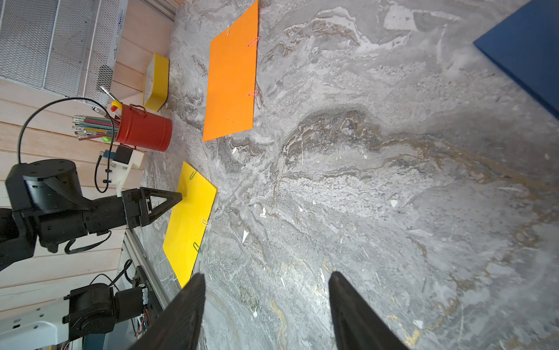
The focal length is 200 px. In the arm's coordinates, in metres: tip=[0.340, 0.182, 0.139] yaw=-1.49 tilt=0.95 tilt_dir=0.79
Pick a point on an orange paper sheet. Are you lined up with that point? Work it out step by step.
Orange paper sheet: at (230, 105)
Where the gripper would land if it went straight down: (359, 251)
Gap right in the image ≈ -0.207 m
Gap up in the image ≈ 0.217 m
Image right, in the arm's axes = (cos(yaw), sin(yaw)) = (cos(-1.49), sin(-1.49)) = (0.081, -0.997)
Image up, in the arm's axes = (-sin(yaw), cos(yaw)) = (0.997, 0.081)
Move = gap right × image right + gap up × image up = -0.207 × (0.081, -0.997) + 0.217 × (0.997, 0.081) = (0.200, 0.224) m
Target = tip + move = (0.340, 0.182) + (0.200, 0.224) = (0.540, 0.406) m
Length of the move = √(0.200² + 0.224²) = 0.300 m
Lined up (within 0.02 m)? 0.300 ≥ 0.02, so no
